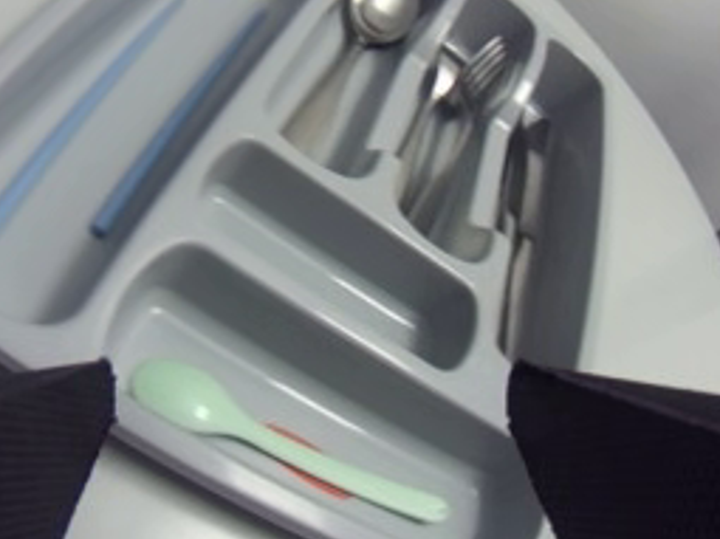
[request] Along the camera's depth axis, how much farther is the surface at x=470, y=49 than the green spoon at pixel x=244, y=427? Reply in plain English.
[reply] Roughly 183 millimetres farther from the camera.
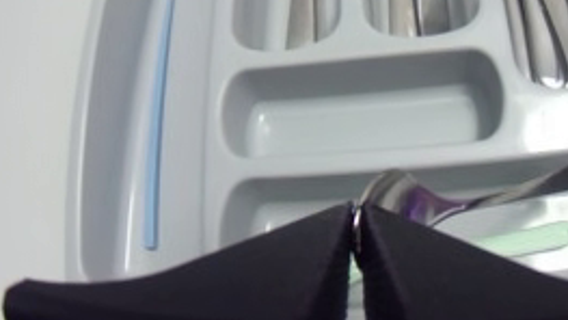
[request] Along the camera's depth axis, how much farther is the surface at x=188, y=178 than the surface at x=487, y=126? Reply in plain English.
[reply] Roughly 55 millimetres farther from the camera.
